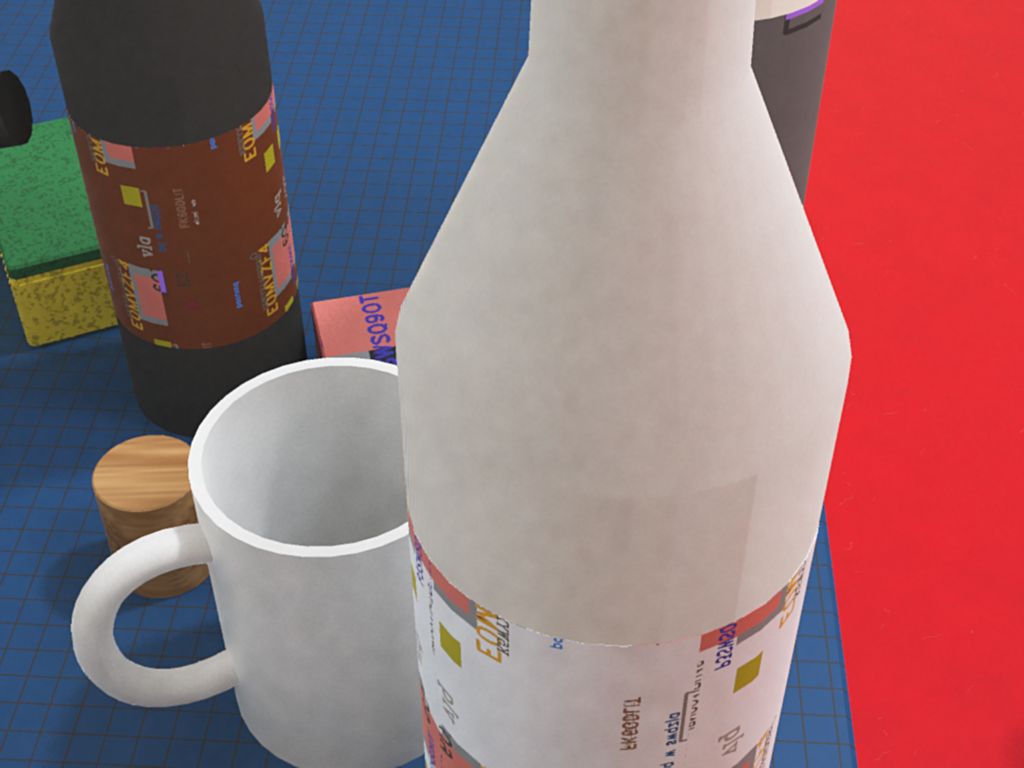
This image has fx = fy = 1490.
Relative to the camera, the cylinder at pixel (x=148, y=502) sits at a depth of forty-two centimetres.
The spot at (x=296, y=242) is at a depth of fifty-seven centimetres.
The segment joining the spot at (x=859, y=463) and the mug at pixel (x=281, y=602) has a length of one hundred forty-five centimetres.
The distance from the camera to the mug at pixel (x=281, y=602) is thirty-five centimetres.
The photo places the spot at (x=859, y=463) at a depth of one hundred seventy-three centimetres.
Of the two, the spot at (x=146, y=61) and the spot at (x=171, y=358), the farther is the spot at (x=171, y=358).
